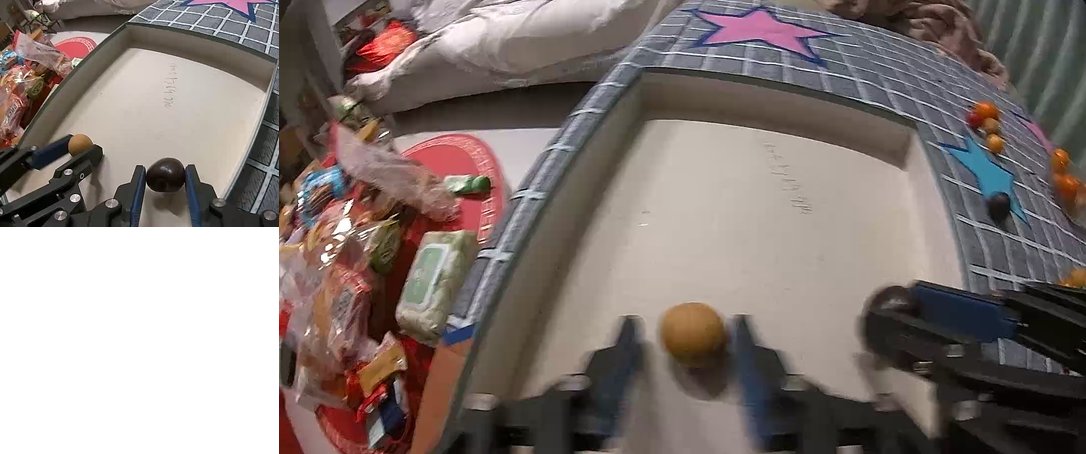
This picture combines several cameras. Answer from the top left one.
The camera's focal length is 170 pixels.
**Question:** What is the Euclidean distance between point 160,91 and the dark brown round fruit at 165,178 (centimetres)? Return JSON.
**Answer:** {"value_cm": 10}

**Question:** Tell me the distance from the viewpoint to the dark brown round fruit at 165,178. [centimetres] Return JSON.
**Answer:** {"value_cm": 11}

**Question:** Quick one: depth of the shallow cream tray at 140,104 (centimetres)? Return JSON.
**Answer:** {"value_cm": 18}

